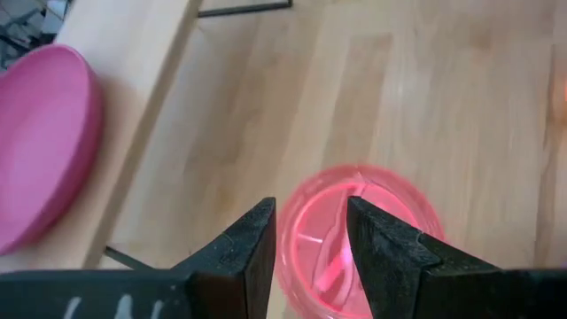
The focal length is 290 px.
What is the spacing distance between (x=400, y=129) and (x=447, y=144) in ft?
0.146

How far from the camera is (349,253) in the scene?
0.270 metres

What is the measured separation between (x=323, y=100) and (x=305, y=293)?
207 mm

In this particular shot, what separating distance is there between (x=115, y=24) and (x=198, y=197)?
20.4 centimetres

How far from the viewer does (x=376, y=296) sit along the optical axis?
8.0 centimetres

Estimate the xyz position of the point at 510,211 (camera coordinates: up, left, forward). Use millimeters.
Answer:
(-40, -184, 232)

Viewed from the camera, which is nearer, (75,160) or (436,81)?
(75,160)

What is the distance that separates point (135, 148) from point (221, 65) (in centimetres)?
23.0

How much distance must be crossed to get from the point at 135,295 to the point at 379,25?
367 mm

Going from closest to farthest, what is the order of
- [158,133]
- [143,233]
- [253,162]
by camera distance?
[253,162] < [143,233] < [158,133]

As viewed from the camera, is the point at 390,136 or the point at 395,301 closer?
the point at 395,301

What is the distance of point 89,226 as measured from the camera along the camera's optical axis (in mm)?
209

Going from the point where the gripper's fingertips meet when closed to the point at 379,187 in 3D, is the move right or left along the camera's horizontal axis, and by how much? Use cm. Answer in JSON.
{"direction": "right", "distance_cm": 8.0}

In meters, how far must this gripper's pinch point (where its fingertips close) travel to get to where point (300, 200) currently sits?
0.192

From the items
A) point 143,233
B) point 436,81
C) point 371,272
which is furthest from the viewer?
point 143,233

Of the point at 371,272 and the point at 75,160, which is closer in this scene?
the point at 371,272

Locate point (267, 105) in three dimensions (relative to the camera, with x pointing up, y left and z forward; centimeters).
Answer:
(7.2, 2.3, 36.1)

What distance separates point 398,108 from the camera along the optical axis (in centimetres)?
29.4

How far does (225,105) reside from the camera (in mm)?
387

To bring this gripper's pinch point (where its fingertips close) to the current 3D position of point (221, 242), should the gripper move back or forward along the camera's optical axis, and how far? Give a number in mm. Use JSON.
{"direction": "back", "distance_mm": 40}

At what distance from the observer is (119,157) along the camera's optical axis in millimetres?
219

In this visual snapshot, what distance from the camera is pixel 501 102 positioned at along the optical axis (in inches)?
10.15

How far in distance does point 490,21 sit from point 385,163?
177 millimetres

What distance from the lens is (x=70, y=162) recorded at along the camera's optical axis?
7.82 inches

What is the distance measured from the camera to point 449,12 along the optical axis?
0.992 ft

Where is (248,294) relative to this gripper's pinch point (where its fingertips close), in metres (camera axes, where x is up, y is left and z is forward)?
(-0.010, 0.018, -0.046)

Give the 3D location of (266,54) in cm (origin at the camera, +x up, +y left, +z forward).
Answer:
(14.5, 2.6, 38.6)
